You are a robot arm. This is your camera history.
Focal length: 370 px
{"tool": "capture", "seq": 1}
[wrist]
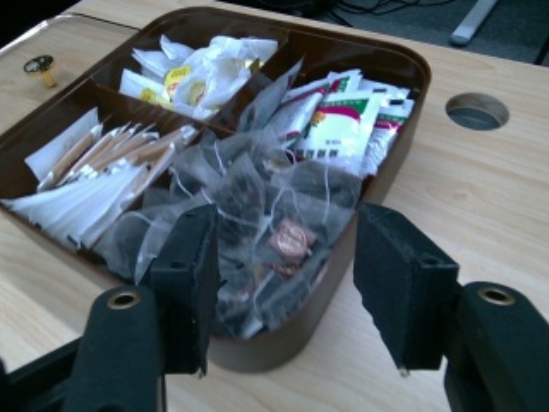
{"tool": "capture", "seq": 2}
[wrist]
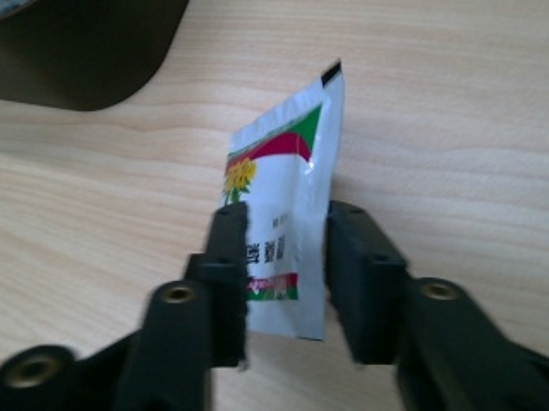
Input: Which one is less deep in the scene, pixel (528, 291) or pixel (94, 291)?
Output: Pixel (528, 291)
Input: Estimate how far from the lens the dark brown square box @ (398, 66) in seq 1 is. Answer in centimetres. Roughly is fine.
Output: About 29 centimetres
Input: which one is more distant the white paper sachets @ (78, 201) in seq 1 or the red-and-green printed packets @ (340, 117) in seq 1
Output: The red-and-green printed packets
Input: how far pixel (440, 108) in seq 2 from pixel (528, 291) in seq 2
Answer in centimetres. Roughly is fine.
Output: About 8 centimetres
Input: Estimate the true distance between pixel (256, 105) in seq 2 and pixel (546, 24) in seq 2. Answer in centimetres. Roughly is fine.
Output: About 13 centimetres
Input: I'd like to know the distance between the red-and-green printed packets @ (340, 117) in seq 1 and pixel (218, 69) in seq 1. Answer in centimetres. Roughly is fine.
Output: About 11 centimetres
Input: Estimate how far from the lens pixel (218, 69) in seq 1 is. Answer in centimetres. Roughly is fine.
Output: About 31 centimetres
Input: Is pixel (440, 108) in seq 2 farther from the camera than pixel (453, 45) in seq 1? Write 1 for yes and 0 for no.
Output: 0
